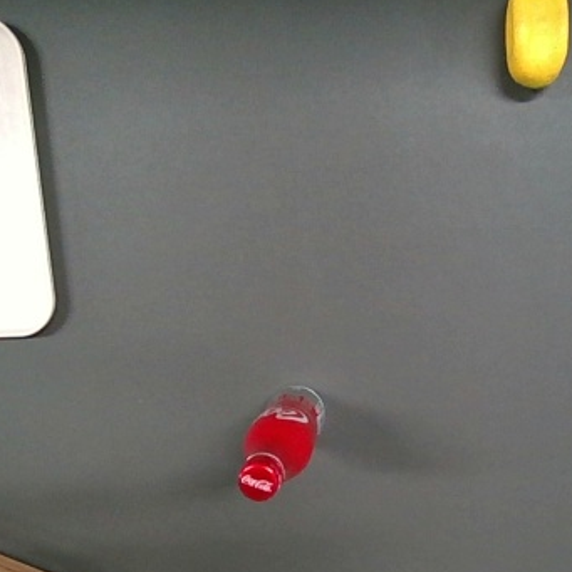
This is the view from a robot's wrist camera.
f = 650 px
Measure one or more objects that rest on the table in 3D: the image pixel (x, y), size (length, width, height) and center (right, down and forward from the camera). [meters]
1. red coca-cola bottle: [279, 445], [0.049, 0.043, 0.186], [0.002, 0.116, 0.509] m

